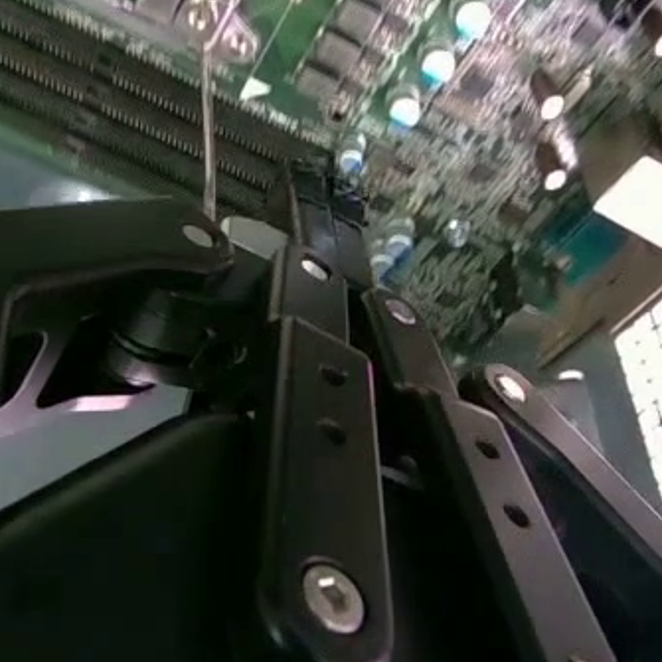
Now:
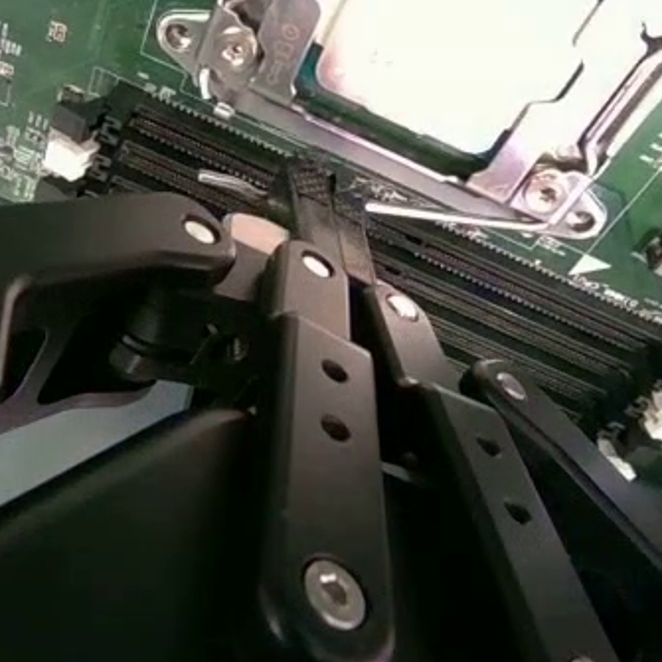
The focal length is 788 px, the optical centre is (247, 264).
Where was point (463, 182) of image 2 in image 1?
[133, 6]
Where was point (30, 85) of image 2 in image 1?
out of view
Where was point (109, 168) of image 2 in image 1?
out of view
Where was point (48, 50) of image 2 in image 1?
out of view
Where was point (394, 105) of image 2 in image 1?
out of view
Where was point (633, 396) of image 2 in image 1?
hidden
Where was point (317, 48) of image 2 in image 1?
out of view
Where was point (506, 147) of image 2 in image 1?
out of view
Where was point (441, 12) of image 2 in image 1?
out of view
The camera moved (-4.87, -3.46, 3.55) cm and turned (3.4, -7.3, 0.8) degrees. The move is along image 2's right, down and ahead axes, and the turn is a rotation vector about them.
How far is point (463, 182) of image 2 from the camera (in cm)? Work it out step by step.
Same point in image 1: (133, 6)
Lens distortion: small
With the camera's turn undone = (133, 6) rotated by (-3.4, 7.3, -0.8) degrees = (232, 60)
Disparity in x = 232 − 463 = -231 px
Pixels from centre = 232 − 247 = -15 px
Depth = (focal length × move right − pixels from centre × move ahead) ÷ disparity = (788 × (-4.87) − (-15) × 3.55) ÷ (-231) = (-3837.56 − (-53.25)) ÷ (-231) = -3784.31 ÷ (-231) = 16.4 cm
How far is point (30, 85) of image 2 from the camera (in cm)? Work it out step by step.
Same point in image 1: out of view, so can't triangulate
Depth ≈ 17.9 cm
